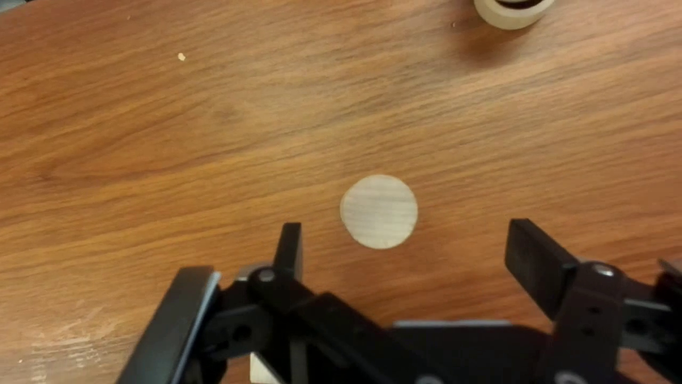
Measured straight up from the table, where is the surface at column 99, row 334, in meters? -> 0.000
